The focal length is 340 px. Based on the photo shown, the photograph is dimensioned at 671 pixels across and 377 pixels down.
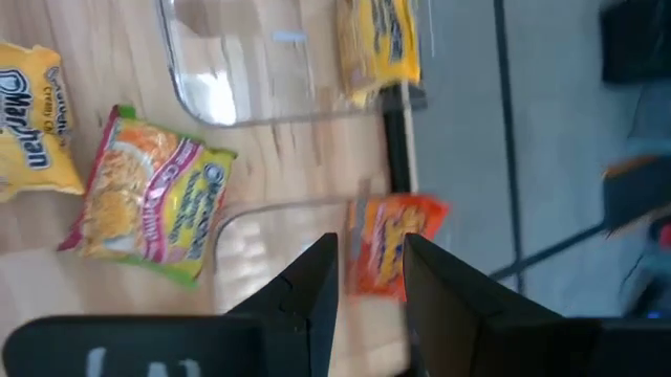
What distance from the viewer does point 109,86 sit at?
0.308m

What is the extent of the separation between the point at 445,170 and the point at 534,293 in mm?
991

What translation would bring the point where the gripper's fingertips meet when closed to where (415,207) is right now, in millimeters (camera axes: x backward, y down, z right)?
(-267, 0, 72)

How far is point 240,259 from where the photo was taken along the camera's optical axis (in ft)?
1.241

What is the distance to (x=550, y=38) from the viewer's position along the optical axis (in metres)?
1.775

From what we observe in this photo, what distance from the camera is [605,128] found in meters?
2.085

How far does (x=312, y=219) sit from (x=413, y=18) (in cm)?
24.3

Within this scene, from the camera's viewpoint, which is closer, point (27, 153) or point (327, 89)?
point (27, 153)

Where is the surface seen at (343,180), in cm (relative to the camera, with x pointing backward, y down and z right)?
(-42.8, -1.3, 0.2)

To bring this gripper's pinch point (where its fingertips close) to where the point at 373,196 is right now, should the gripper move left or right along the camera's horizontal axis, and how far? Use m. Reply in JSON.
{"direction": "right", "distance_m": 0.031}

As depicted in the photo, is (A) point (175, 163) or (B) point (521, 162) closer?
(A) point (175, 163)

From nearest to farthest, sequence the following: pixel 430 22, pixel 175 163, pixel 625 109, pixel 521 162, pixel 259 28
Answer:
1. pixel 175 163
2. pixel 259 28
3. pixel 430 22
4. pixel 521 162
5. pixel 625 109

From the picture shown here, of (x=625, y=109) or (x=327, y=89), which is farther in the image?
(x=625, y=109)

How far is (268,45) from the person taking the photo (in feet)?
1.215

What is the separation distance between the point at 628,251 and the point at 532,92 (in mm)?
1512

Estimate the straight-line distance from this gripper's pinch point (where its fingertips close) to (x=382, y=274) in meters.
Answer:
0.294

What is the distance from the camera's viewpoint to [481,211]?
165.5cm

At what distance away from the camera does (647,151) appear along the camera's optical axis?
2.188 m

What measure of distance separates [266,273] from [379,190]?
0.585 feet

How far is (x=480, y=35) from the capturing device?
1.558 meters

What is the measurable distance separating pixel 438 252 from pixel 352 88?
1.112ft

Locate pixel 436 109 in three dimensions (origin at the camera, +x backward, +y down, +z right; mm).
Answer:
(-1480, -358, 417)

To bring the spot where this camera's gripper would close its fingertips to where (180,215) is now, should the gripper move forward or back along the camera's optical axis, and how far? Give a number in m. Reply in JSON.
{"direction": "forward", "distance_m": 0.203}

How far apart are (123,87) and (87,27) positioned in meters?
0.055

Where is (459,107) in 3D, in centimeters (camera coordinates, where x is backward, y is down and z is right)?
(-153.7, -38.2, 53.8)

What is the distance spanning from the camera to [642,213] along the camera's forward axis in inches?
94.01

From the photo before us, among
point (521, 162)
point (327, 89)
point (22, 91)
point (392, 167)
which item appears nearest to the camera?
point (22, 91)
